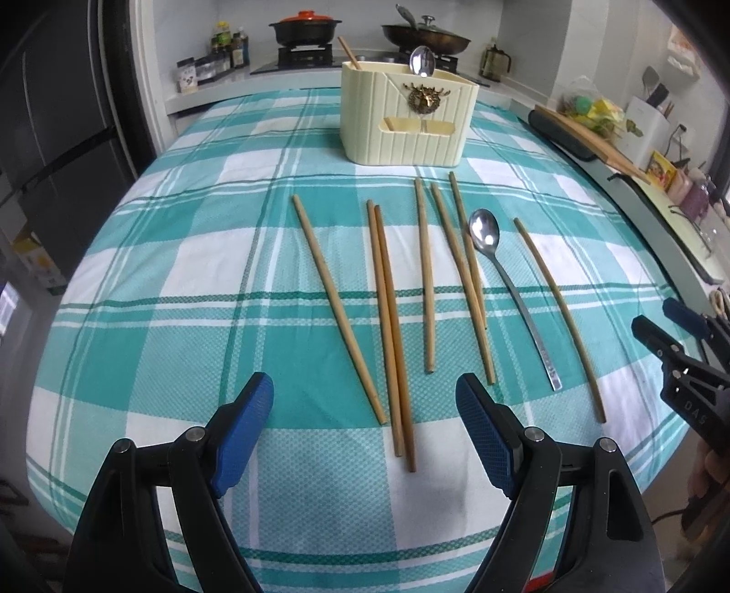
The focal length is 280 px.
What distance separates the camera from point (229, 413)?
0.085 metres

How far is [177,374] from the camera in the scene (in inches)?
6.18

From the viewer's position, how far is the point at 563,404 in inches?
6.17

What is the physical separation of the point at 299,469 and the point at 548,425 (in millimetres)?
163

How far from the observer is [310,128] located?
0.398m

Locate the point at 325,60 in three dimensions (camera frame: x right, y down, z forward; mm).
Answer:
(-119, -787, 663)

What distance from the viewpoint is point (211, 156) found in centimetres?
34.2

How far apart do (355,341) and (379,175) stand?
0.219m

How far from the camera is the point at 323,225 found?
248 millimetres

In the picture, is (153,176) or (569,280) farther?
(153,176)

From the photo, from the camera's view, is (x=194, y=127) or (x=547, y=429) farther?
(x=194, y=127)

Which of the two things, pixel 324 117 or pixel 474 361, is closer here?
pixel 474 361

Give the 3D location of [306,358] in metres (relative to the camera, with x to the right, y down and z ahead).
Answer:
(-0.035, 0.036, 0.173)

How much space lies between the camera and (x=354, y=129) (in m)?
0.290

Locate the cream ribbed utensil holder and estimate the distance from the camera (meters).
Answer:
(406, 123), 0.280 meters

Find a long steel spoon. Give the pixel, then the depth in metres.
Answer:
(511, 292), 0.214 metres

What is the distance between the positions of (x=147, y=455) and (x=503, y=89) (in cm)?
121.7

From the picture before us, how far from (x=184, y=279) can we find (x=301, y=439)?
0.163 meters

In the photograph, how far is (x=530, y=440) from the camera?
2.69 inches
